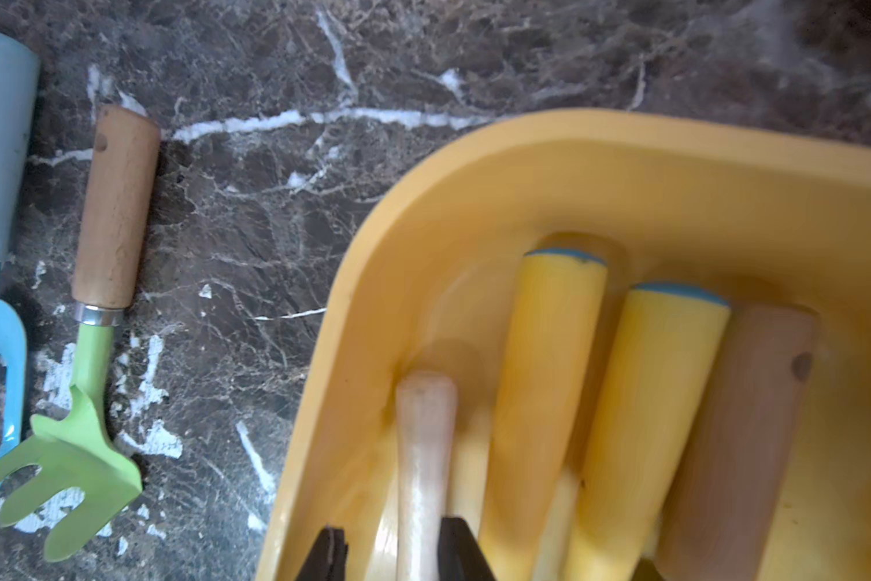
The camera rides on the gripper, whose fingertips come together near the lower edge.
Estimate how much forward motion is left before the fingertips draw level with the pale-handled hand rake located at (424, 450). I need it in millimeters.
Roughly 40 millimeters.
